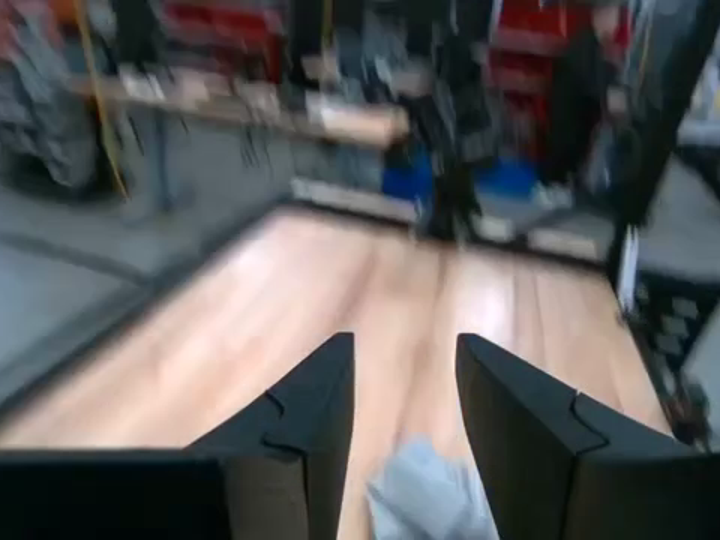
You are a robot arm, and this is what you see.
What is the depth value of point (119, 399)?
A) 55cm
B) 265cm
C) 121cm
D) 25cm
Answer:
A
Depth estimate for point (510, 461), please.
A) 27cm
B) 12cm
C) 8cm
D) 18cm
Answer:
C
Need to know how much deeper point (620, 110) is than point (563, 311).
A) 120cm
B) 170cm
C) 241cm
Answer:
C
